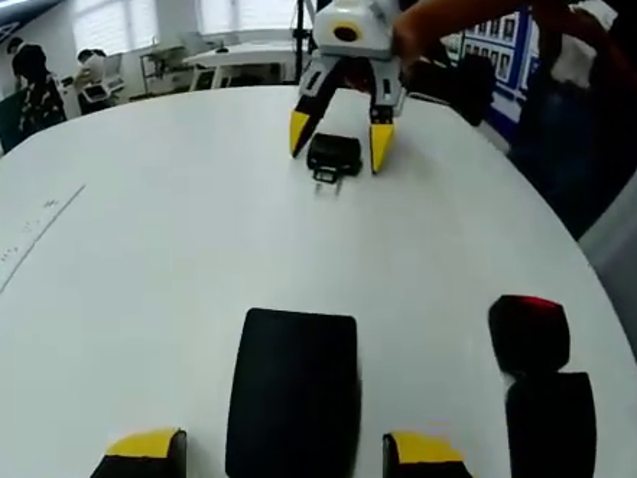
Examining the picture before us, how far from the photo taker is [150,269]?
187 millimetres

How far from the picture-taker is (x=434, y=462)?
0.07 meters

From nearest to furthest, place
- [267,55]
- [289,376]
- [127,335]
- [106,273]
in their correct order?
[289,376] → [127,335] → [106,273] → [267,55]

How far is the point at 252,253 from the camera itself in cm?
20.3

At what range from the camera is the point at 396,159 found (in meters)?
0.34

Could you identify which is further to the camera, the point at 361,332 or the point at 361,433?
the point at 361,332

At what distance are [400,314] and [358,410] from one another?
6.5 centimetres

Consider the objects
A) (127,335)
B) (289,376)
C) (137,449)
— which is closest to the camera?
(137,449)

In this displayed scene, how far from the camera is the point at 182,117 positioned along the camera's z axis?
456 mm

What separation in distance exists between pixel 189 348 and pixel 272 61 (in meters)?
1.86

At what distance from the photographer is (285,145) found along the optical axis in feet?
1.14

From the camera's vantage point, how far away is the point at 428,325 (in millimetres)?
167

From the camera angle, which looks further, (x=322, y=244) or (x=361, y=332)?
(x=322, y=244)

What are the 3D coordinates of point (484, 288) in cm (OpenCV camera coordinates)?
(11.9, 3.0, 19.4)

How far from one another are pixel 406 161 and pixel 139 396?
0.34 m

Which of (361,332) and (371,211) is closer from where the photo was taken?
(361,332)

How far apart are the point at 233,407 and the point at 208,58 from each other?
6.682 feet

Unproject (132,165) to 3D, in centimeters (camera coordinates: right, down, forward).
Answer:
(-22.1, -9.9, 31.6)

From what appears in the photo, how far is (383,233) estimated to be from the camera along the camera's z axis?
0.23m

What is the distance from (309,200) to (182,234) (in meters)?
0.11

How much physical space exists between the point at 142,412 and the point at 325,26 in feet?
1.11

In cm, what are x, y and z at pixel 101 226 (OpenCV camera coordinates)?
(-19.1, -1.9, 22.4)

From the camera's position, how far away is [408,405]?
12.9 centimetres
